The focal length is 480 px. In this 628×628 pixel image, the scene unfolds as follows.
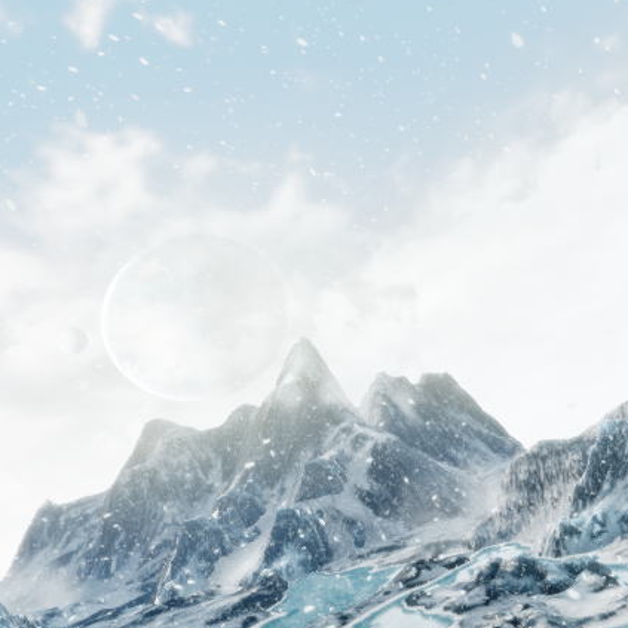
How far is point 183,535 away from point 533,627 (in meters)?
50.7

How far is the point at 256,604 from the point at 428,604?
16018 mm

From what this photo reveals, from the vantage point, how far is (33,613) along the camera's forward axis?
62970mm

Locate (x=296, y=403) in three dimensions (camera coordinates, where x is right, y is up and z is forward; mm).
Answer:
(-2724, -15308, 78994)

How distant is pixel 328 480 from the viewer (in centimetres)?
5608

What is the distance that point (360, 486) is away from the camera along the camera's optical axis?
5458cm

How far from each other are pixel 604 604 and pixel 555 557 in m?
8.16

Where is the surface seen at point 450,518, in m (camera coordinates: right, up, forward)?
(14.56, -21.99, 49.89)

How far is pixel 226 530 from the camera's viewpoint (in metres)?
58.1

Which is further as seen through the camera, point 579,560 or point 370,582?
point 370,582

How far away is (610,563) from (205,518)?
48934mm

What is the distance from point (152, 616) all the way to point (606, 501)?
3522 centimetres

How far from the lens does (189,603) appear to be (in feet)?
133

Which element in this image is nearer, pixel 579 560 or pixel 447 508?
pixel 579 560

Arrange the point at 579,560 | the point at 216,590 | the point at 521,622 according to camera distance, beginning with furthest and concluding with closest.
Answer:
the point at 216,590 → the point at 579,560 → the point at 521,622

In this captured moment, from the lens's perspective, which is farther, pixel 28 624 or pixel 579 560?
pixel 28 624

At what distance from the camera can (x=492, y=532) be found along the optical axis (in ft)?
103

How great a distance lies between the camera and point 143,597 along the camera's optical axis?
205 ft

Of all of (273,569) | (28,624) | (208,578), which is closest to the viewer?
(28,624)

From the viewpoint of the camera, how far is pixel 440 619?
755 inches

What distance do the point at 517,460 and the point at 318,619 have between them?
18852 mm

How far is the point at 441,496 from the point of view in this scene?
52.5 metres

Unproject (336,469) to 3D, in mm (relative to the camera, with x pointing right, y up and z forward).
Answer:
(2839, -19136, 57226)
